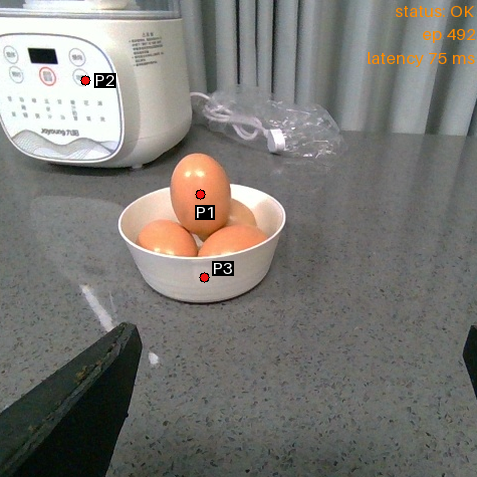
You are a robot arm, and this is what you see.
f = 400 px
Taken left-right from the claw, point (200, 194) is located 5.0 cm to the left.
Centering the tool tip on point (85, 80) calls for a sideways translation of 19.1 cm to the left.
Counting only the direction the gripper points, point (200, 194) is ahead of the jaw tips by 17.2 cm.
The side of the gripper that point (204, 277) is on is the left.
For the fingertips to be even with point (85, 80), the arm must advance 36.2 cm.
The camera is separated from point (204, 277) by 25.3 cm.
